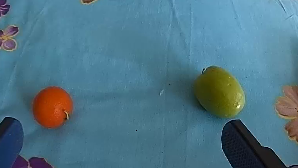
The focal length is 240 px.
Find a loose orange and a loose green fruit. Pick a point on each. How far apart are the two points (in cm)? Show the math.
Loose orange: pixel (53, 106), depth ≈ 18.4 cm
Loose green fruit: pixel (219, 97), depth ≈ 18.9 cm
Gap across the image ≈ 13.8 cm
Depth gap = 18.9 - 18.4 = 0.5 cm
Distance = √(gap across the image² + depth gap²) = √(13.8² + 0.5²) = 13.8 cm
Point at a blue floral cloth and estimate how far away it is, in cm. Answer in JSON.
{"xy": [116, 47], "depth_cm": 25.4}
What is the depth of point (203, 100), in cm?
19.9
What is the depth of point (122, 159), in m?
0.178
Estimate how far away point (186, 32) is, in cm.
27.0
